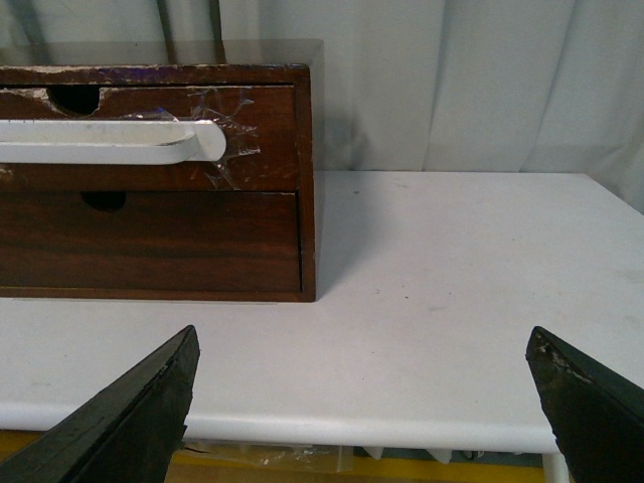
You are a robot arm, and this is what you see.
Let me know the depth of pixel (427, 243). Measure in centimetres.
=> 48.4 centimetres
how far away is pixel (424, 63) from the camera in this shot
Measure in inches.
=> 22.3 inches
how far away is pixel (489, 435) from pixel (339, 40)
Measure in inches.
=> 20.3 inches
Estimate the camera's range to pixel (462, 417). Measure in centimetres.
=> 28.0 centimetres
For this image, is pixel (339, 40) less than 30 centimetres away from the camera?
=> No
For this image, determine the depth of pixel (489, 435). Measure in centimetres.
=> 27.1 centimetres
